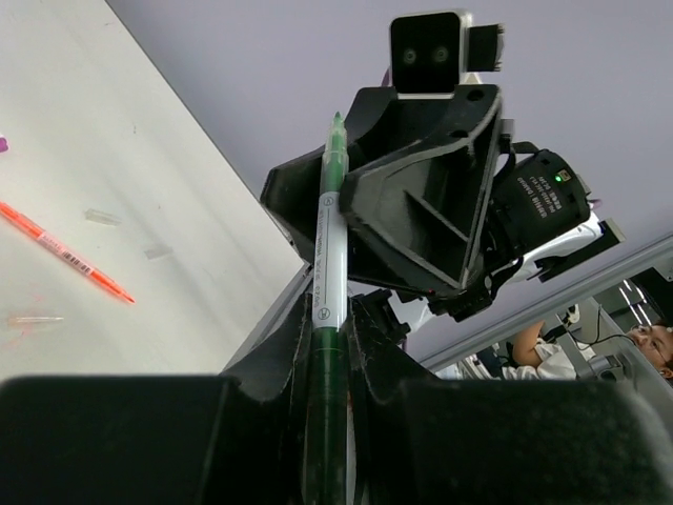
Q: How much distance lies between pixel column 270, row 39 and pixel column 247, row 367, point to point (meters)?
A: It comes to 0.769 m.
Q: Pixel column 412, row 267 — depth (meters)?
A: Estimated at 0.151 m.
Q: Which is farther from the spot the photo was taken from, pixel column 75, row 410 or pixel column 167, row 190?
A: Pixel column 167, row 190 lies farther out.
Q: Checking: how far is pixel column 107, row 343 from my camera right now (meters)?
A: About 0.338 m from the camera.
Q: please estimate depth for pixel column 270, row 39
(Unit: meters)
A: Its depth is about 0.726 m.
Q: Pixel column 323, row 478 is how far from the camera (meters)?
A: Maybe 0.087 m.
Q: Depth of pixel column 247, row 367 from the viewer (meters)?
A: Somewhere near 0.084 m.
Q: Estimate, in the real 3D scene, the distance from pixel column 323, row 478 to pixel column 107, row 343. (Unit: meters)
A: Approximately 0.315 m.
